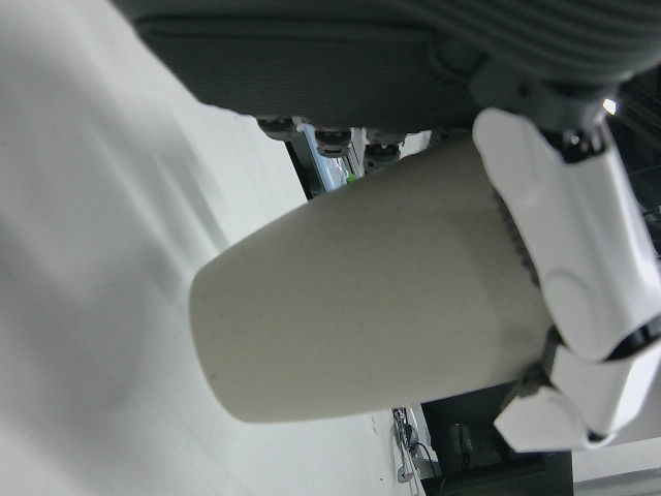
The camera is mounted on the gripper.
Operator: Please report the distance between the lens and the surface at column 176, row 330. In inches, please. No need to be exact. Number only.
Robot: 9
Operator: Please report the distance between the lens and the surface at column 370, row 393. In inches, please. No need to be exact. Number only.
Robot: 5
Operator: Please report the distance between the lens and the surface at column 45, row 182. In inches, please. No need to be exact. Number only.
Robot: 6
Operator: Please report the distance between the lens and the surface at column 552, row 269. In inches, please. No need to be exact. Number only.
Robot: 3
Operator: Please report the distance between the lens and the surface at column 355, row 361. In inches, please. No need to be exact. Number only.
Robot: 5
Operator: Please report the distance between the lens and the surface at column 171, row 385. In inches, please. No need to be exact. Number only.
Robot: 8
